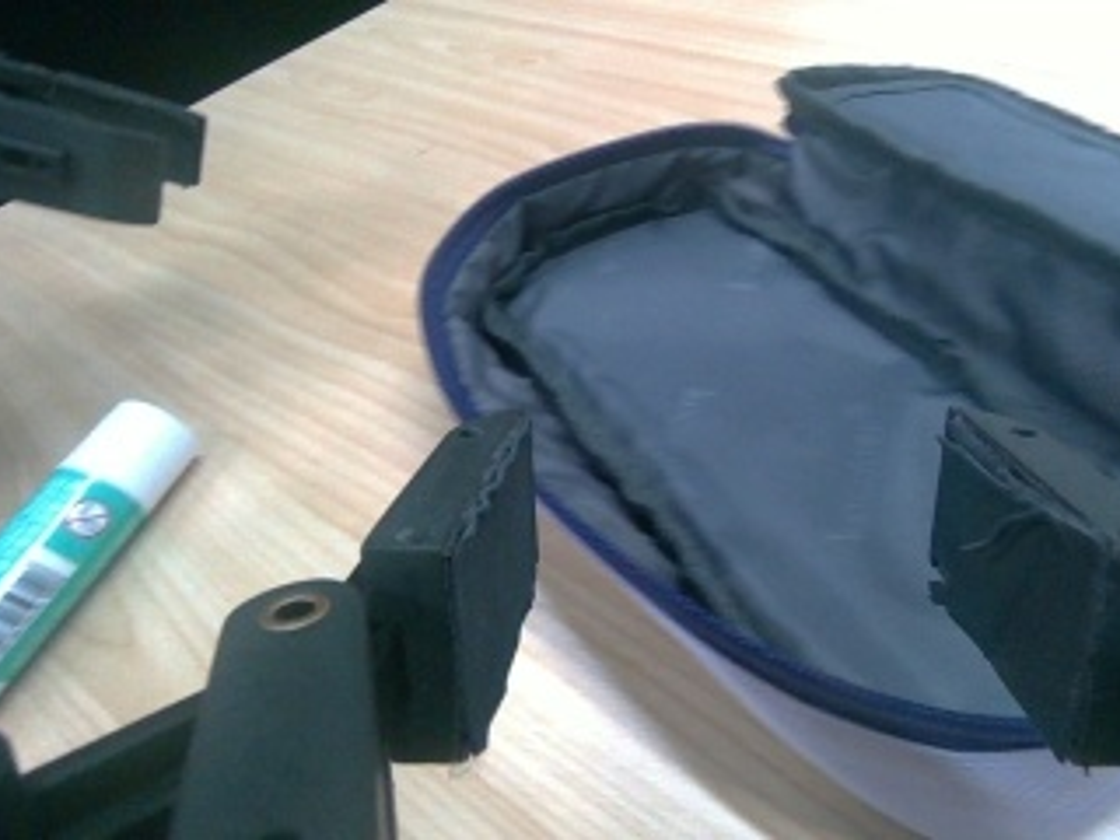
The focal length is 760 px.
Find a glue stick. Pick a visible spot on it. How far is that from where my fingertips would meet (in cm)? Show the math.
Where the fingertips would meet: at (731, 463), depth ≈ 11.2 cm
Glue stick: at (50, 554), depth ≈ 19.4 cm
Ahead = object depth − fingertip depth = 19.4 − 11.2 = 8.2 cm
Right of the fingertips ≈ -16.8 cm
Down from the fingertips ≈ 2.8 cm
Total distance = √(ahead² + right² + down²) = √(8.2² + (-16.8)² + 2.8²) = 18.9 cm
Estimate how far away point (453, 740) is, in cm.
7.1
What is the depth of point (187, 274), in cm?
31.0
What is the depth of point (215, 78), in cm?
46.4
